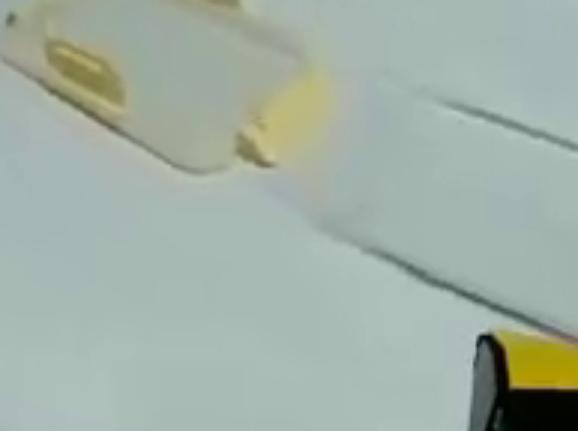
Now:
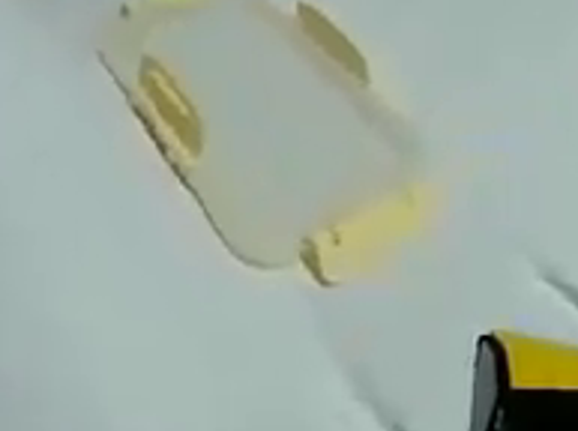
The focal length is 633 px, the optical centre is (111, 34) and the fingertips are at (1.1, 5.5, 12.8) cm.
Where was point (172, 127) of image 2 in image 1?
[90, 89]
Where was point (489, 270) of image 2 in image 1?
[401, 116]
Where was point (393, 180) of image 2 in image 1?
[295, 73]
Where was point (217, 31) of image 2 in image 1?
[106, 4]
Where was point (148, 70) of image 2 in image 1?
[54, 50]
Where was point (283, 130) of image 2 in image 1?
[185, 64]
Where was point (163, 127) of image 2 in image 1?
[81, 92]
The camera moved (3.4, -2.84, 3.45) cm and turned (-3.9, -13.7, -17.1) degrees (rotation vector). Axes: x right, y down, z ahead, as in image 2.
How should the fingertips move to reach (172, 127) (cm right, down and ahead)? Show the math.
Same point in image 1: (90, 89)
Lens distortion: small
With the camera's turn undone = (90, 89) rotated by (3.9, 13.7, 17.1) degrees = (232, 61)
Parallax in y = 61 - 127 = -66 px
Pixels from centre = 61 - 34 = 27 px
Depth = (focal length * move down - pixels from centre * move ahead) / parallax = (633 * (-2.84) - 27 * 3.45) / (-66) = (-1797.72 - 93.15) / (-66) = -1890.87 / (-66) = 28.6 cm
Right of the camera = (x - centre x) * depth / focal length = (172 - 111) * 28.6 / 633 = 2.8 cm
Down from the camera = (y - centre y) * depth / focal length = (127 - 34) * 28.6 / 633 = 4.2 cm
From the fingertips = (right, down, depth) - fingertips = (2.8, 4.2, 28.6) - (1.1, 5.5, 12.8) = (1.7, -1.3, 15.8) cm
Between the fingers? no
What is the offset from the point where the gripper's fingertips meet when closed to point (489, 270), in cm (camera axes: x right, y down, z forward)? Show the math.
Same point in image 1: (401, 116)
Lens distortion: too large to triangulate
Estimated depth ≈ 22.3 cm
Right of the camera ≈ 16.2 cm
Down from the camera ≈ 10.2 cm
From the fingertips = (right, down, depth) - fingertips = (16.2, 10.2, 22.3) - (1.1, 5.5, 12.8) = (15.1, 4.7, 9.5) cm
Between the fingers? no
